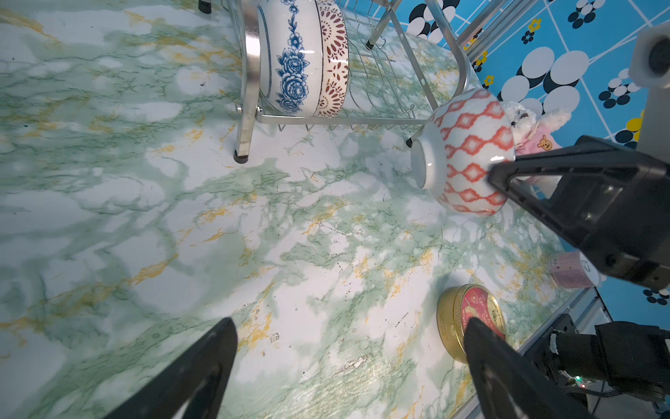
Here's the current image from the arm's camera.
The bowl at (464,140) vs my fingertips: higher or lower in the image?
Higher
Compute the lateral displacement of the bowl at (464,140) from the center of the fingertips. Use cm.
9.5cm to the right
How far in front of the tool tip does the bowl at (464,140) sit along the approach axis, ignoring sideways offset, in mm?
Roughly 125mm
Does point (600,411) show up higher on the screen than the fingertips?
No
